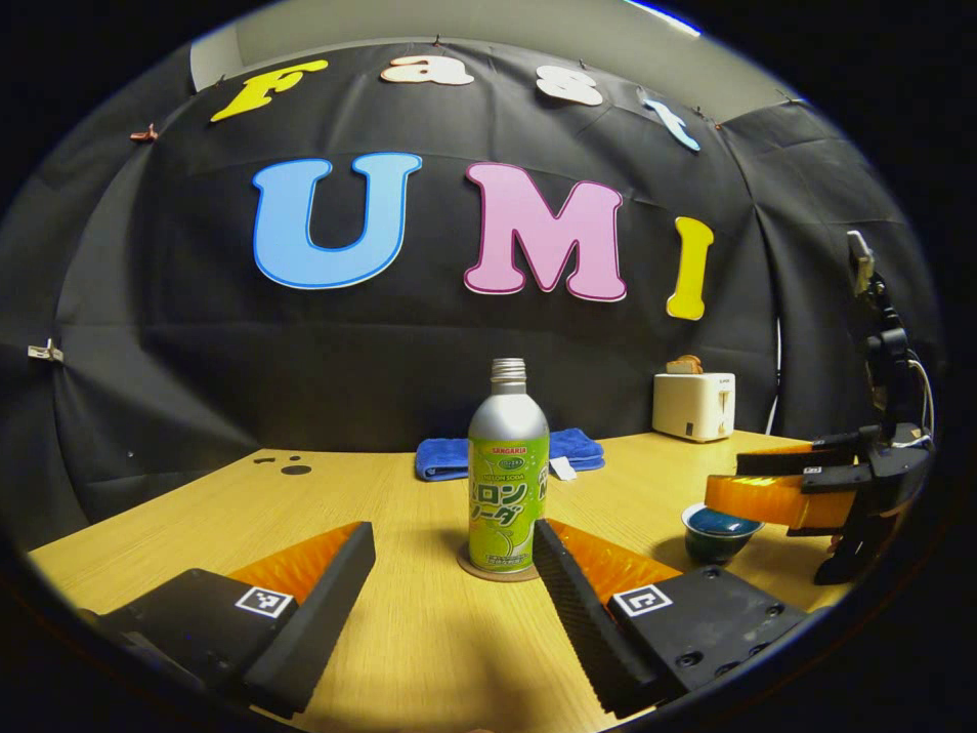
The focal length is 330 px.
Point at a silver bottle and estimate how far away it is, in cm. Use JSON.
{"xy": [507, 482], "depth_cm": 22.4}
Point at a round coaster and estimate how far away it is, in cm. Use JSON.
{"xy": [502, 577], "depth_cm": 22.5}
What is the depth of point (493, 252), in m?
0.56
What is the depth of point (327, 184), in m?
0.48
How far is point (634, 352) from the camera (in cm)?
65.9
